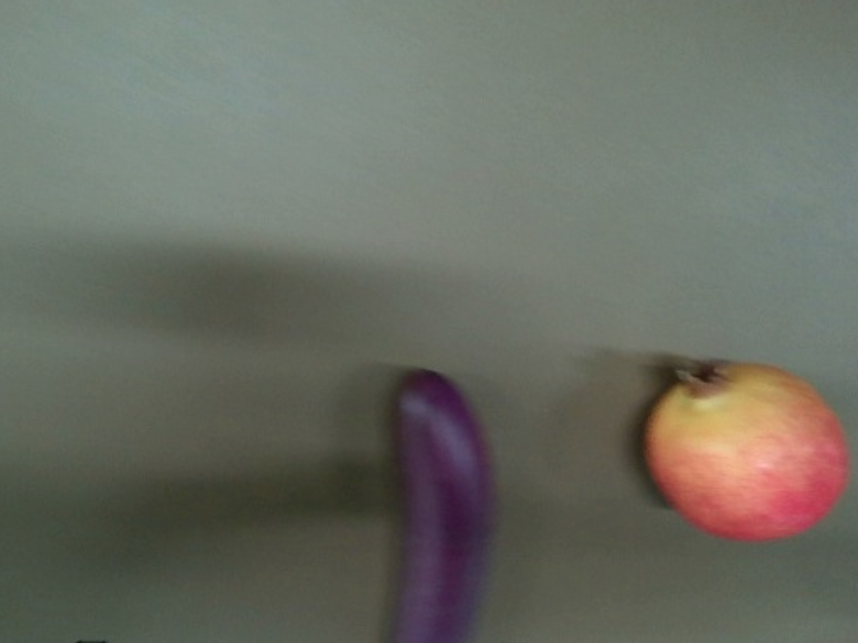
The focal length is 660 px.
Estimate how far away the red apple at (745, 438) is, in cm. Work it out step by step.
True size ~ 7.8 cm
Opposite edges: (738, 538), (751, 365)
Size in the image = sqrt((751 - 738)**2 + (538 - 365)**2) = 173 px
Distance from the camera = focal length * true size / size in the image = 660 * 7.8 / 173 = 29.8 cm
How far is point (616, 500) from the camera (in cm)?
33.6
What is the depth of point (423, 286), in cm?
28.3
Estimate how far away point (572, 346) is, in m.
0.304
